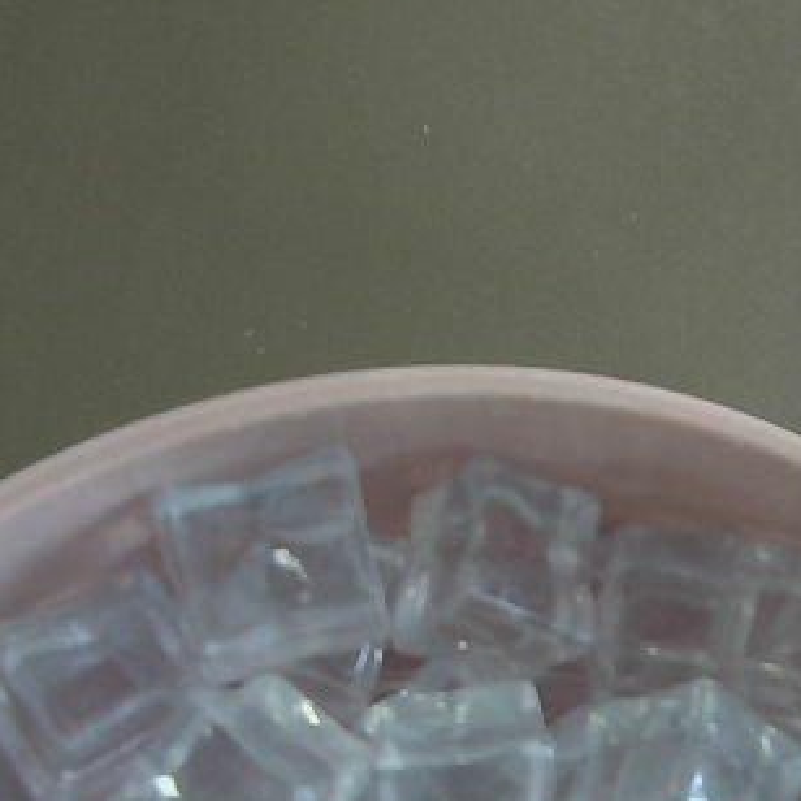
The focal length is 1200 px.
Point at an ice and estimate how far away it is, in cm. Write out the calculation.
Position in the image: (269, 552)
Edges: (177, 590), (369, 541)
Apparent size = √((369 − 177)² + (590 − 541)²) = 198 px
Physical size ≈ 2.5 cm
Depth = focal length × physical size / apparent size = 1200 × 2.5 / 198 = 15.2 cm
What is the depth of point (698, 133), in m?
0.252
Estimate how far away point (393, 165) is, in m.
0.236
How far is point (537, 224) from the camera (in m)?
0.242
